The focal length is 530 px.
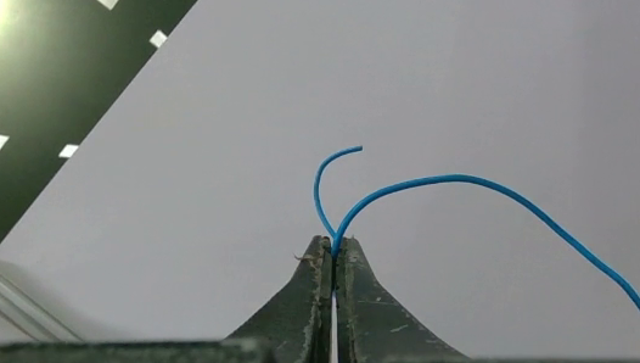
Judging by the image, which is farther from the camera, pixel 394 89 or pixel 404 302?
pixel 394 89

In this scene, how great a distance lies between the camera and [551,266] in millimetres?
713

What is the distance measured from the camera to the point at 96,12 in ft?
4.232

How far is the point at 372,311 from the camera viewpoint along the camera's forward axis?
9.2 centimetres

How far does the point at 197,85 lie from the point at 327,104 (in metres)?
0.179

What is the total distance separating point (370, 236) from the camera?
2.370 ft

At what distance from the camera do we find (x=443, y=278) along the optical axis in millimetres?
720

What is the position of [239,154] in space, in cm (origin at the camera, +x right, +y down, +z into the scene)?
(-11.0, -3.7, 72.4)

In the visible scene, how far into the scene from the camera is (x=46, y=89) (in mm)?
1365

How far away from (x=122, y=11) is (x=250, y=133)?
79.2 cm

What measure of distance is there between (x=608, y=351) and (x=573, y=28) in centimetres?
44.9

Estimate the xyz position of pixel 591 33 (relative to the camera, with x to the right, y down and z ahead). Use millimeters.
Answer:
(372, -202, 703)

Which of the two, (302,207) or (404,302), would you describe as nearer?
(404,302)

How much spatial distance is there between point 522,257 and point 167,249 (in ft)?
1.610

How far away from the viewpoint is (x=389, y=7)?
2.333ft

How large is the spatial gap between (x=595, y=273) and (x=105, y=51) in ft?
4.080

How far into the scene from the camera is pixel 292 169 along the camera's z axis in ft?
2.371

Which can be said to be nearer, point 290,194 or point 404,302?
point 404,302

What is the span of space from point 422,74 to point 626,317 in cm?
43.9

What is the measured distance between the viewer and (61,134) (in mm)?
1484

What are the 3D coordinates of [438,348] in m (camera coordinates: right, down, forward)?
(0.017, 0.024, 0.074)
